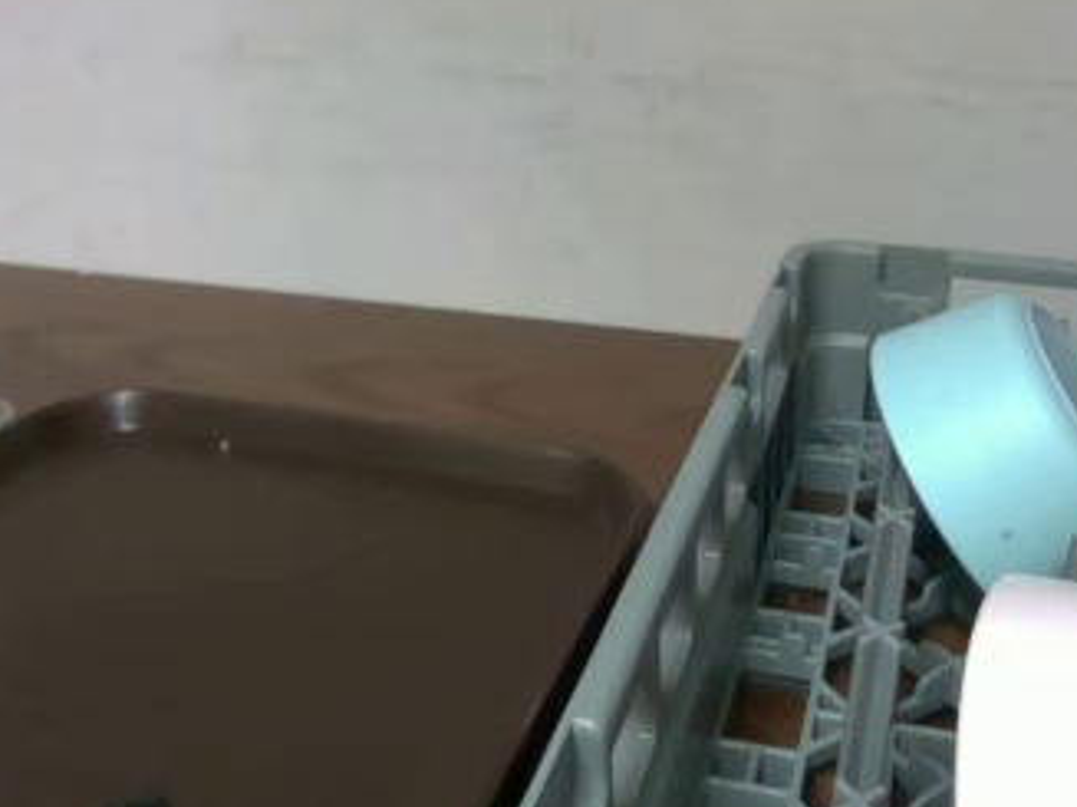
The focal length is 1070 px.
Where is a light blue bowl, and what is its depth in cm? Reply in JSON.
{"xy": [1009, 426], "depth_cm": 31.7}
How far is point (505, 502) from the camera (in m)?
0.47
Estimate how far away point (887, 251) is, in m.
0.47
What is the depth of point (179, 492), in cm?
46.7
